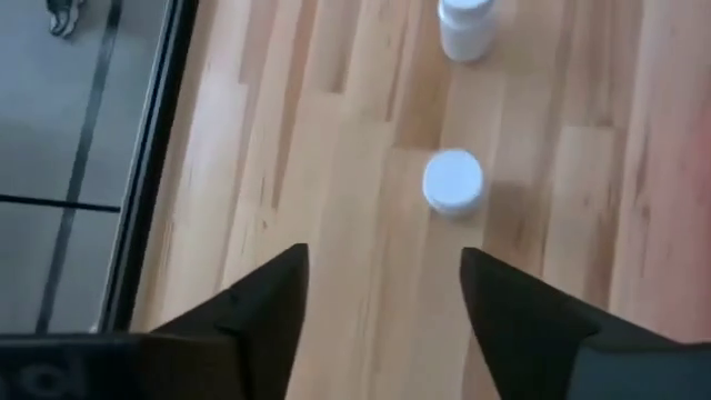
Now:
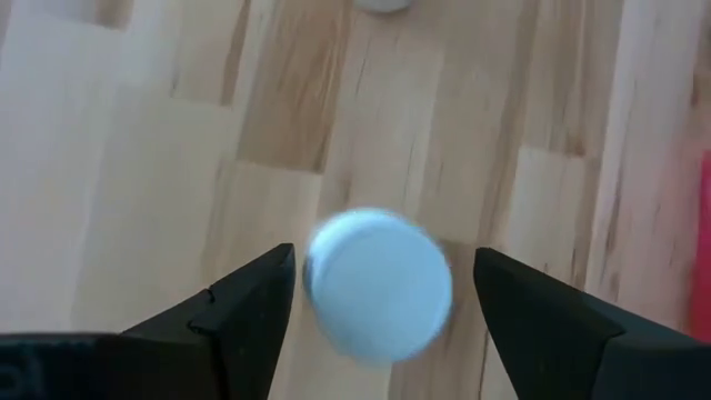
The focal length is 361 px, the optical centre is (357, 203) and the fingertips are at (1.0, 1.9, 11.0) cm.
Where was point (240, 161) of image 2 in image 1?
[394, 148]
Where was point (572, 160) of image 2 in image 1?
[603, 130]
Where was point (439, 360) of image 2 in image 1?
[513, 250]
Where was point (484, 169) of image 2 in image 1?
[537, 140]
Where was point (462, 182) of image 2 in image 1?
[522, 148]
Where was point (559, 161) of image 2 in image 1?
[592, 132]
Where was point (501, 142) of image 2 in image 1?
[548, 124]
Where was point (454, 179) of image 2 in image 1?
[516, 147]
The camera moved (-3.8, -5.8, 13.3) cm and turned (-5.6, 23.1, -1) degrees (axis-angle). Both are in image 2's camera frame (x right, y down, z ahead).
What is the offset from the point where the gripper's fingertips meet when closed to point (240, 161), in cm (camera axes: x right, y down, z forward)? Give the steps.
Match in image 1: (394, 148)
Lens distortion: small
With the camera's turn undone = (394, 148) rotated by (5.6, -23.1, 1) degrees = (245, 107)
Shift in y = 107 - 161 = -54 px
Pixels from centre = 107 - 203 = -96 px
Depth = (focal length * move down - pixels from centre * move ahead) / shift = (361 * (-5.8) - (-96) * 13.3) / (-54) = (-2093.8 - (-1276.8)) / (-54) = -817 / (-54) = 15.1 cm
Right of the camera = (x - centre x) * depth / focal length = (240 - 357) * 15.1 / 361 = -4.9 cm
Down from the camera = (y - centre y) * depth / focal length = (161 - 203) * 15.1 / 361 = -1.8 cm
Offset = (right, down, depth) - fingertips = (-4.9, -1.8, 15.1) - (1.0, 1.9, 11.0) = (-5.9, -3.7, 4.1) cm
Between the fingers? no
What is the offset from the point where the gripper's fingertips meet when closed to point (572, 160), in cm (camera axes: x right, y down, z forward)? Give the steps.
Match in image 1: (603, 130)
Lens distortion: small
With the camera's turn undone = (603, 130) rotated by (5.6, -23.1, 1) degrees = (432, 110)
Shift in x = 432 - 572 = -140 px
Pixels from centre = 432 - 357 = 75 px
Depth = (focal length * move right - pixels from centre * move ahead) / shift = (361 * (-3.8) - 75 * 13.3) / (-140) = (-1371.8 - 997.5) / (-140) = -2369.3 / (-140) = 16.9 cm
Right of the camera = (x - centre x) * depth / focal length = (572 - 357) * 16.9 / 361 = 10.1 cm
Down from the camera = (y - centre y) * depth / focal length = (160 - 203) * 16.9 / 361 = -2.0 cm
Offset = (right, down, depth) - fingertips = (10.1, -2.0, 16.9) - (1.0, 1.9, 11.0) = (9.1, -3.9, 5.9) cm
Between the fingers? no
